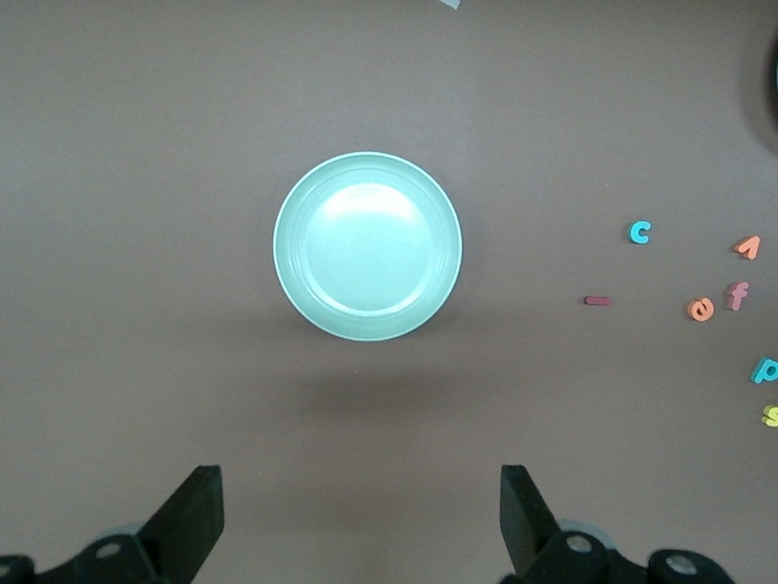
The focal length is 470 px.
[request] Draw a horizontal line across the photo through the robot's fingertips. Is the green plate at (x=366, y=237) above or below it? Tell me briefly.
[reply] The green plate at (x=366, y=237) appears above the robot's fingertips in the photo.
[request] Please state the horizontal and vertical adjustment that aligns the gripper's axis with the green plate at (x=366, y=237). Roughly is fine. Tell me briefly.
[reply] It's 19 mm to the left and 96 mm up.
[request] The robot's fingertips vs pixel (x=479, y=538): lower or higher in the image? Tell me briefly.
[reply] In the image, the robot's fingertips appear higher than pixel (x=479, y=538).
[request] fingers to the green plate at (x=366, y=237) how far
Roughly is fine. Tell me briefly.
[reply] The green plate at (x=366, y=237) is 371 mm away.
